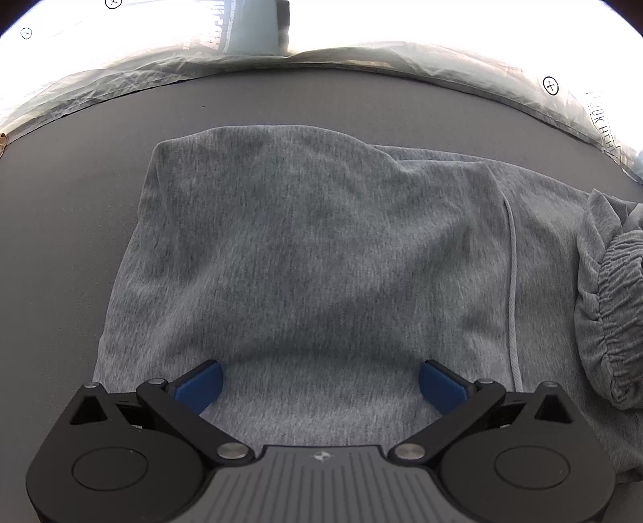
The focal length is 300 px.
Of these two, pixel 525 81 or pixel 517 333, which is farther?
pixel 525 81

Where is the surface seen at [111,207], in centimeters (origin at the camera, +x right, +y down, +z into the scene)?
(-17.0, -7.3, 19.5)

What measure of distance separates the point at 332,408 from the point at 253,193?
0.409 ft

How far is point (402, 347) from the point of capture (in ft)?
0.50

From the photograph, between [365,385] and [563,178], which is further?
[563,178]

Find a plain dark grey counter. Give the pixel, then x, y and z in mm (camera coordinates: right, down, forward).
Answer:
[80,169], at (-251, -133, 220)

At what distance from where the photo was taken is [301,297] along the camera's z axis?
0.16 meters

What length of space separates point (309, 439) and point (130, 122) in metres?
0.35

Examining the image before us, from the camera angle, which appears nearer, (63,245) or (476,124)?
(63,245)

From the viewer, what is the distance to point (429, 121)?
0.795ft

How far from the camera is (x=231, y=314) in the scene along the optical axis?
0.507 feet

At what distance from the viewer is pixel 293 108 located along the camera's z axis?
0.24 m

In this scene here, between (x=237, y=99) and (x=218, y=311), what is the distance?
0.759ft

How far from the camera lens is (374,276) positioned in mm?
159

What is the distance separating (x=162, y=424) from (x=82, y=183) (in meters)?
0.28

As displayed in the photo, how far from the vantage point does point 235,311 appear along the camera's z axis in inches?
6.11

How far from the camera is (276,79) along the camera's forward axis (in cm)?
26.8

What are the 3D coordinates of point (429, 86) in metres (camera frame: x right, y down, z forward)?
(0.128, -0.246, 0.274)
